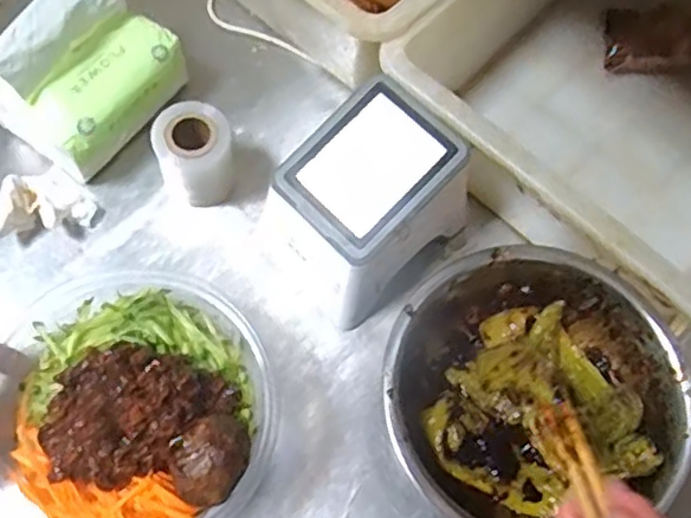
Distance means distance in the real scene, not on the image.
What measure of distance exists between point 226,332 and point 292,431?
0.285 feet

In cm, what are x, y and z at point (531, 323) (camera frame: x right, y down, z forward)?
(12.4, 4.3, 48.4)

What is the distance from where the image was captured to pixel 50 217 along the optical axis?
1.641 ft

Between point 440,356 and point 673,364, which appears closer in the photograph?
point 673,364

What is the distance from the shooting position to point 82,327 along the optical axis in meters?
0.427

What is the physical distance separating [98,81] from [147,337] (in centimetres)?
19.3

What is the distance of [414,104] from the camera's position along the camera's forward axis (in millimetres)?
455

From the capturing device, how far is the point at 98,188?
20.86 inches

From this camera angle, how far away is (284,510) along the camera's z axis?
461mm

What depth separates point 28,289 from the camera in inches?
20.20

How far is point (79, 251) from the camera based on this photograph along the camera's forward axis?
521 mm

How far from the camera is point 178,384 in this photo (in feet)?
1.317

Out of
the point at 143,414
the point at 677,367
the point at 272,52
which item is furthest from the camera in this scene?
the point at 272,52

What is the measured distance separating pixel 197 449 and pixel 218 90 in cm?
29.9

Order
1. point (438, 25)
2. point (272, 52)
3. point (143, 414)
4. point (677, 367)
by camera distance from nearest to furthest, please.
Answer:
1. point (143, 414)
2. point (677, 367)
3. point (438, 25)
4. point (272, 52)

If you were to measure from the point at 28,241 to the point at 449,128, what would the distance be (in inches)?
11.95

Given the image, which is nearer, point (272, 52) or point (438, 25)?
point (438, 25)

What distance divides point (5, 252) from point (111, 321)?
141 mm

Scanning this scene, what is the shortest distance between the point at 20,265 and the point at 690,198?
501 millimetres

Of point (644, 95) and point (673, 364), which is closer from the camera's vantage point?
point (673, 364)

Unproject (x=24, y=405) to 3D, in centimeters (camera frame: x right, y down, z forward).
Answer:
(-18.3, 8.3, 41.5)

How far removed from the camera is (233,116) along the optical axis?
0.569 meters

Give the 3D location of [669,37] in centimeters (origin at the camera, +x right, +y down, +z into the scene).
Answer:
(26.3, -18.0, 59.1)
